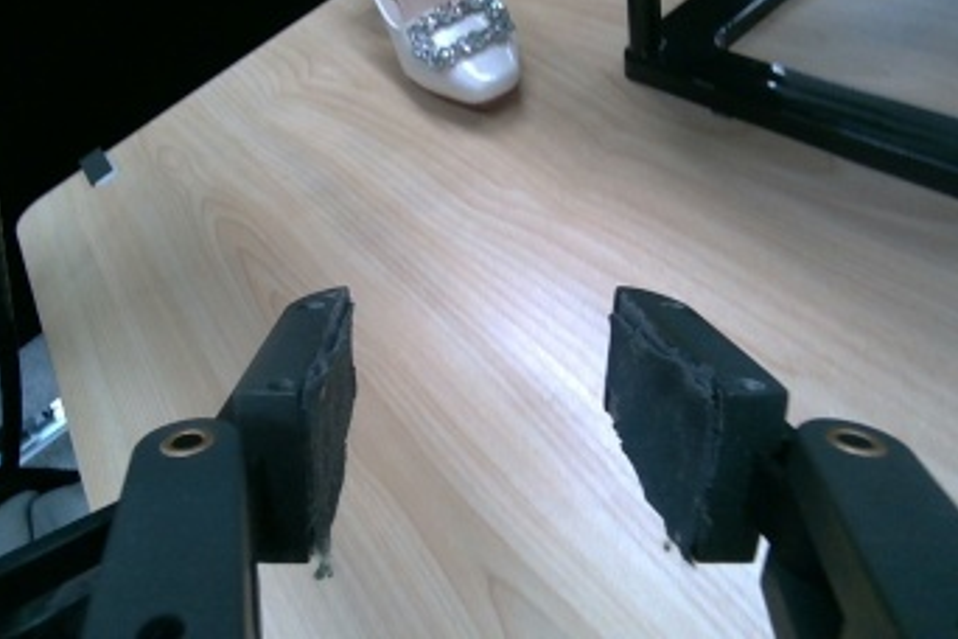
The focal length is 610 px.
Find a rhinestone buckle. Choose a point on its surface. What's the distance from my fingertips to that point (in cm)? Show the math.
Where the fingertips would meet: at (480, 337), depth ≈ 11.2 cm
Rhinestone buckle: at (471, 4), depth ≈ 35.1 cm
Forward = object depth − fingertip depth = 35.1 − 11.2 = 23.9 cm
Right of the fingertips ≈ 1.4 cm
Down from the fingertips ≈ -17.9 cm
Distance = √(forward² + right² + down²) = √(23.9² + 1.4² + (-17.9)²) = 29.9 cm
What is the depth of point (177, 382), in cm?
31.2
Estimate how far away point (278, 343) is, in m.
0.082
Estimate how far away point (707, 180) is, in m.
0.279
